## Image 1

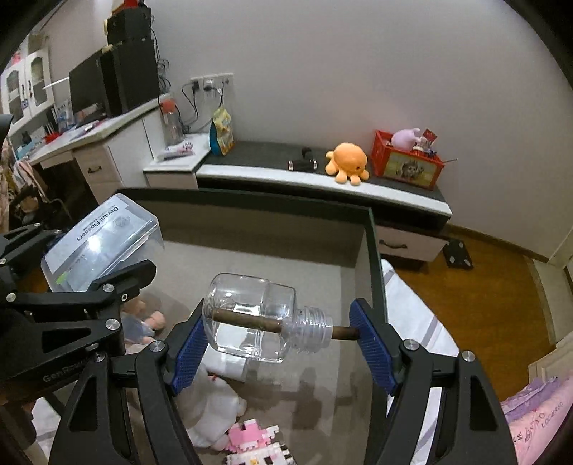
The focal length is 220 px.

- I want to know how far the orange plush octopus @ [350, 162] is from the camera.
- Roughly 31.7 in.
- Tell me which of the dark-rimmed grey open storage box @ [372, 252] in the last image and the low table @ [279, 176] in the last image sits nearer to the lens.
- The dark-rimmed grey open storage box.
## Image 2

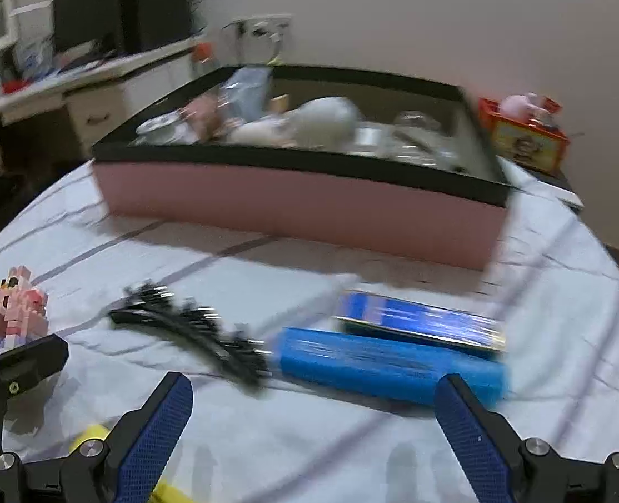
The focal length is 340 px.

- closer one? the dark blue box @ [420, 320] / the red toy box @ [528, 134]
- The dark blue box.
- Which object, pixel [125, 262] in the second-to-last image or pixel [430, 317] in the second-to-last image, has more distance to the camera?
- Pixel [430, 317] in the second-to-last image.
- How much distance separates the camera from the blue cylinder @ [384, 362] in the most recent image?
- Roughly 5.2 in.
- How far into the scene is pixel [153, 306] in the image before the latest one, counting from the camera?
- Roughly 6.7 in.
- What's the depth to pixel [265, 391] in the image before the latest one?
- Roughly 5.2 in.
